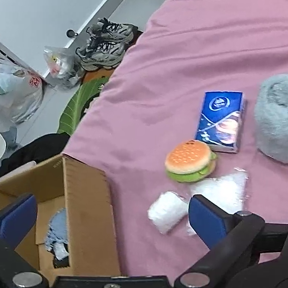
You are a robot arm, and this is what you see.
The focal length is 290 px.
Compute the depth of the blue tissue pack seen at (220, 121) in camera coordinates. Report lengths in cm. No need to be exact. Relative to the camera, the blue tissue pack seen at (220, 121) sits at a depth of 31 centimetres.
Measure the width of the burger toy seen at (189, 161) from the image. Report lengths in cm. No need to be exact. For the burger toy seen at (189, 161), the width is 5 centimetres.
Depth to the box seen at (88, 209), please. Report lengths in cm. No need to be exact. Along the camera's viewing axis, the box seen at (88, 209) is 31 centimetres out.
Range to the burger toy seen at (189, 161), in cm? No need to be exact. In this image, the depth of the burger toy seen at (189, 161) is roughly 29 centimetres.
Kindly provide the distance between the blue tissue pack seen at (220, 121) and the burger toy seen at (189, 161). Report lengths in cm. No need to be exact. The blue tissue pack seen at (220, 121) and the burger toy seen at (189, 161) sit about 6 centimetres from each other.
